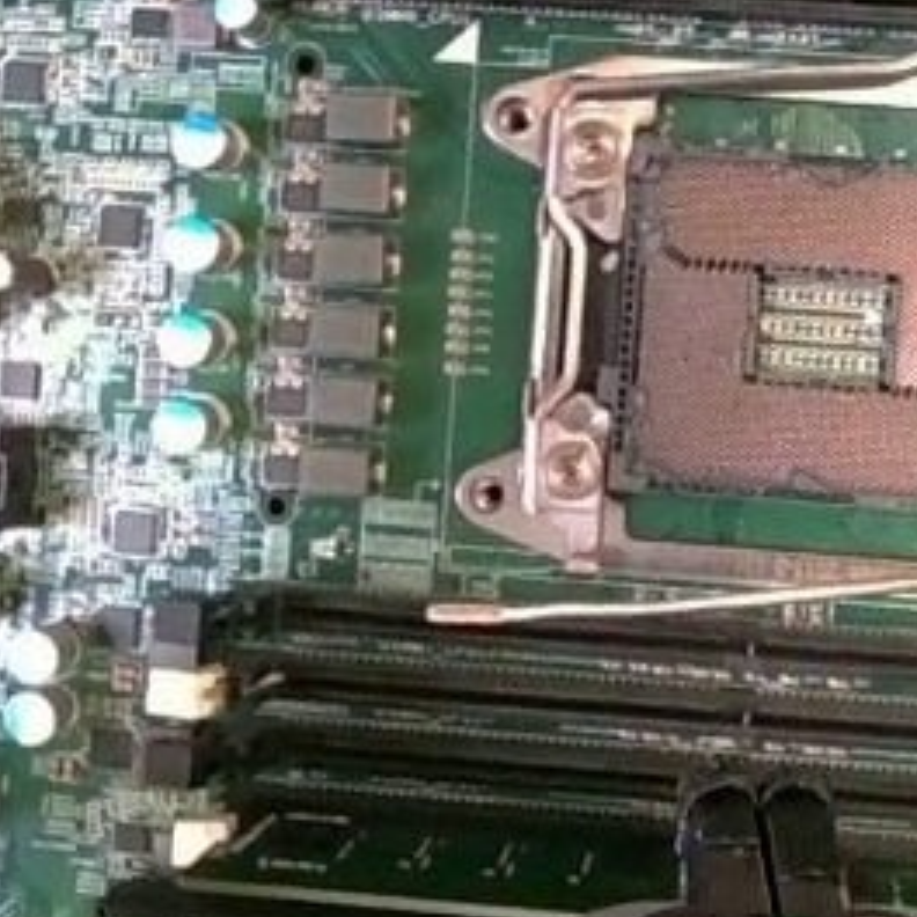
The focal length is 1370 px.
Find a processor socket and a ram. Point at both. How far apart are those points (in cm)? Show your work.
Processor socket: pixel (818, 324), depth ≈ 19.9 cm
Ram: pixel (387, 863), depth ≈ 18.5 cm
Difference across the image ≈ 9.5 cm
Depth difference = 19.9 - 18.5 = 1.4 cm
Distance = √(difference across the image² + depth difference²) = √(9.5² + 1.4²) = 9.6 cm
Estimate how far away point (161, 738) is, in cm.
19.1
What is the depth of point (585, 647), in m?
0.20
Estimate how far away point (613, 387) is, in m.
0.20
